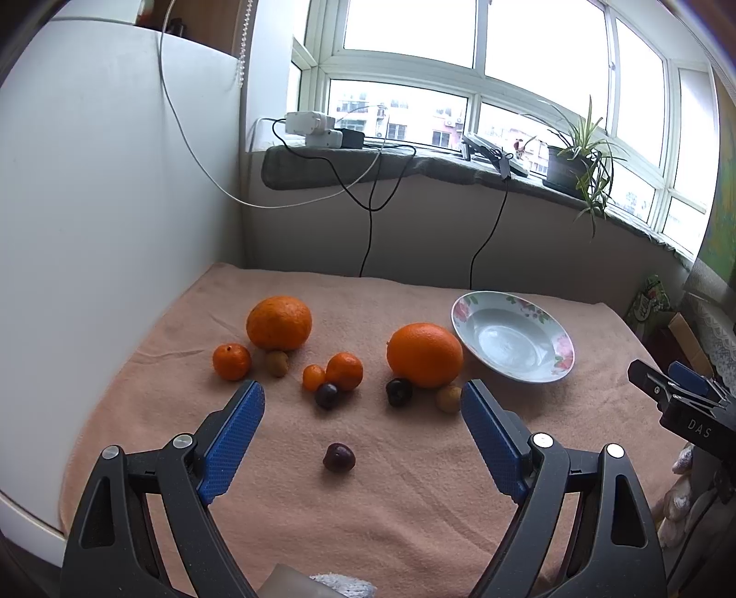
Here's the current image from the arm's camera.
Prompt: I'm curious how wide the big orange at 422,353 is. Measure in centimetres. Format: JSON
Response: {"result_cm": 7.4}

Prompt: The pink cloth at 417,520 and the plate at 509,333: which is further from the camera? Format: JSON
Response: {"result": "plate"}

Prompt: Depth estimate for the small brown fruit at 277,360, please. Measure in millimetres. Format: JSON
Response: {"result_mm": 270}

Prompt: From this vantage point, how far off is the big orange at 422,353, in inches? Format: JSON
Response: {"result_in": 9.9}

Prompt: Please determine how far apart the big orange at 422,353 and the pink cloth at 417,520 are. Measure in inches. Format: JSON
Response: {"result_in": 5.7}

